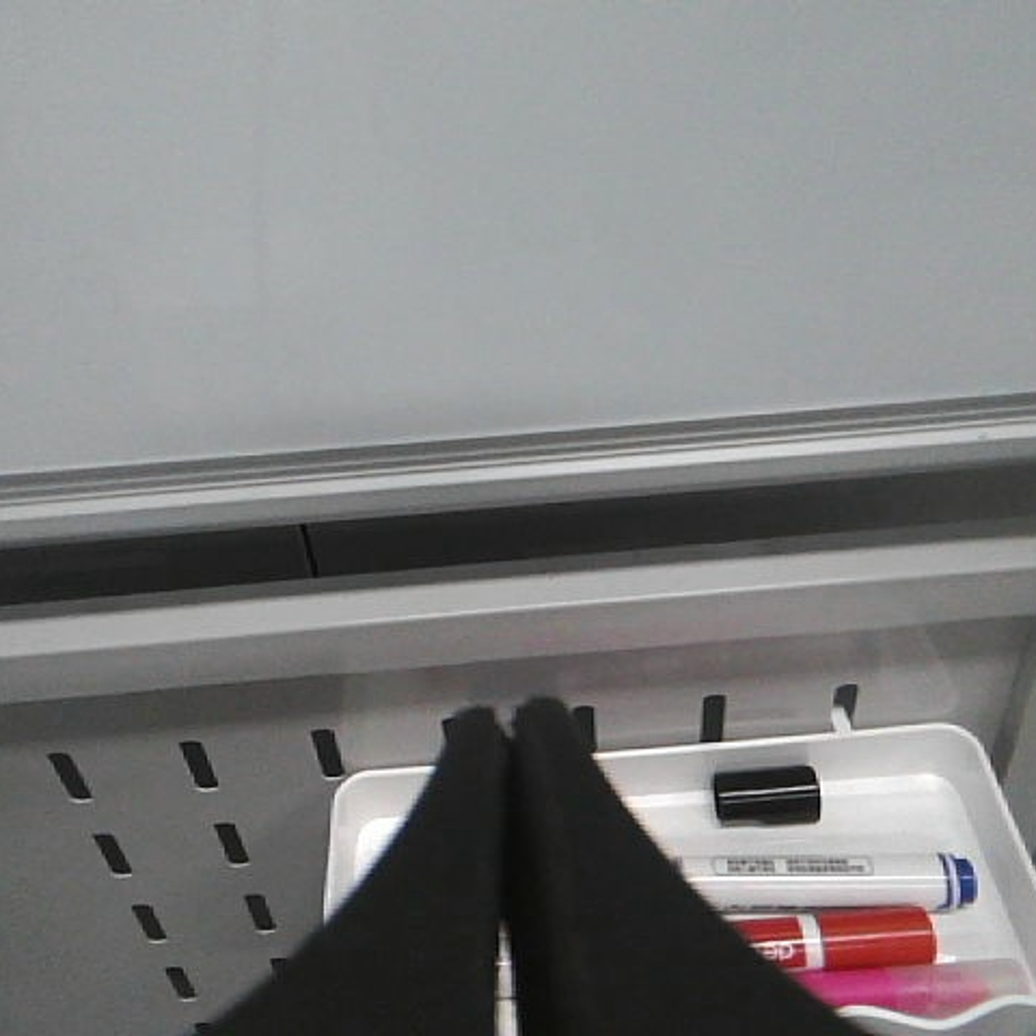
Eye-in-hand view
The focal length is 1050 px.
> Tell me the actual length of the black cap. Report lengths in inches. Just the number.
1.5
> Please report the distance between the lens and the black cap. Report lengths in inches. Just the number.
14.3
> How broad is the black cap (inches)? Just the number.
0.8
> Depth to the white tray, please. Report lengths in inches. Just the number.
14.3
